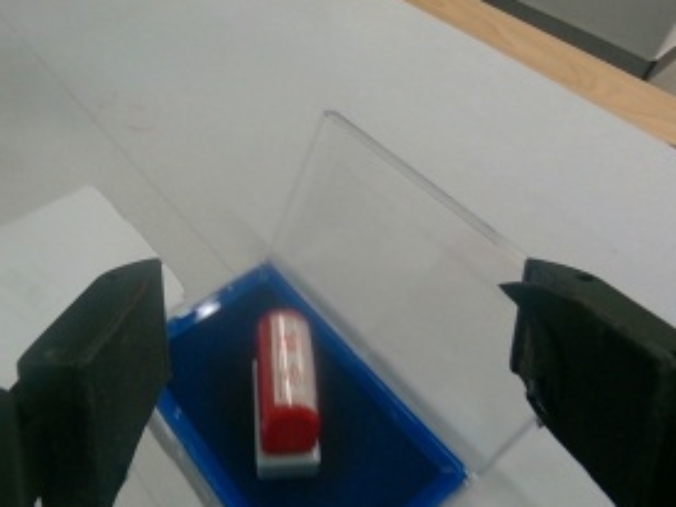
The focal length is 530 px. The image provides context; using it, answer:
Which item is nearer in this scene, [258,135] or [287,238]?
[287,238]

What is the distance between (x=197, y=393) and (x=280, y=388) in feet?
0.217

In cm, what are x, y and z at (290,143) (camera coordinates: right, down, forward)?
(-3.2, -7.2, 35.0)

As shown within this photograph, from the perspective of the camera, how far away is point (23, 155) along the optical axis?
32.0 cm

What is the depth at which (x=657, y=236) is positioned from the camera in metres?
0.328

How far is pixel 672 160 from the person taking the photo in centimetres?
37.4

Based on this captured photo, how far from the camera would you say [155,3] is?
0.450 metres

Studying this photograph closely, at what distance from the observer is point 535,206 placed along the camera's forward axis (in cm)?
33.4

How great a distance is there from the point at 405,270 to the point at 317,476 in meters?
0.096

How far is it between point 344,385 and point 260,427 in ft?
0.192

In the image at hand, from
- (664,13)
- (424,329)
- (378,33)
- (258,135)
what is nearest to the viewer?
(424,329)

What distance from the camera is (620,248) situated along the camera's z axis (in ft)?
1.046

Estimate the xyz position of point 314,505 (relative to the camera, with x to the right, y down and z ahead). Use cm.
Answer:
(-0.9, 9.4, 19.7)

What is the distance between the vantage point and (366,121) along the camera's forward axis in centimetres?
37.3

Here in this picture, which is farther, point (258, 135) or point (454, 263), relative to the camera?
point (258, 135)

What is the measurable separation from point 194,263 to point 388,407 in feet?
0.417

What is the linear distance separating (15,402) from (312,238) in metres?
0.202

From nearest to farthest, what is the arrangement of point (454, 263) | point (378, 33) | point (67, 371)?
point (67, 371) < point (454, 263) < point (378, 33)

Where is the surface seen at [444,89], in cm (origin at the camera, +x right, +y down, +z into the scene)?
(7.8, -12.2, 40.5)

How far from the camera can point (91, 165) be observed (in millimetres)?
319

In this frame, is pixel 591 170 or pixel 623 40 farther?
pixel 623 40

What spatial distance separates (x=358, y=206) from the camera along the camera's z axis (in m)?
0.232
